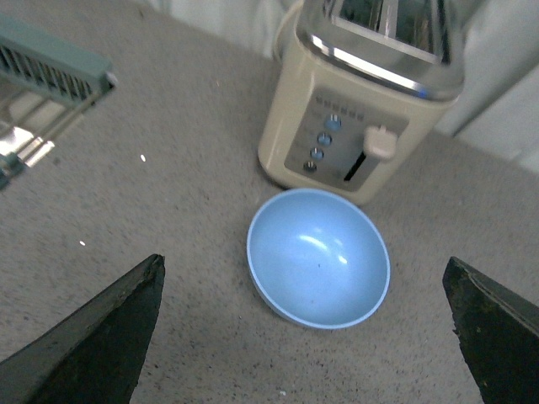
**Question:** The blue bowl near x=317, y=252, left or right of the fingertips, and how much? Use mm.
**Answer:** right by 41 mm

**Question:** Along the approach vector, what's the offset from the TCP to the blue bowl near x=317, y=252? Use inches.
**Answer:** about 8.1 in

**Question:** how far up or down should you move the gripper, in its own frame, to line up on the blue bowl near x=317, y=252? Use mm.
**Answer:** down by 154 mm

